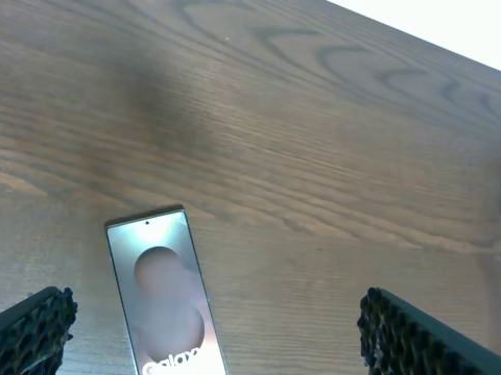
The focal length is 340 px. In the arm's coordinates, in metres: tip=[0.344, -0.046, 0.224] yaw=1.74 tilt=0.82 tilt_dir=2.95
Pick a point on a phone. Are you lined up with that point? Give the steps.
Phone: at (174, 343)
Where the gripper would land, going straight down: (123, 296)
Offset right in the image ≈ 0.048 m
Offset up in the image ≈ -0.041 m
Image right, in the arm's axes = (cos(yaw), sin(yaw)) = (cos(1.74), sin(1.74)) = (-0.168, 0.986)
Image up, in the arm's axes = (-sin(yaw), cos(yaw)) = (-0.986, -0.168)
Move = offset right × image right + offset up × image up = 0.048 × (-0.168, 0.986) + (-0.041) × (-0.986, -0.168) = (0.032, 0.054) m
New position = tip + move = (0.344, -0.046) + (0.032, 0.054) = (0.376, 0.008) m
Distance to move = √(0.032² + 0.054²) = 0.063 m
Lined up (within 0.02 m)? 0.063 ≥ 0.02, so no
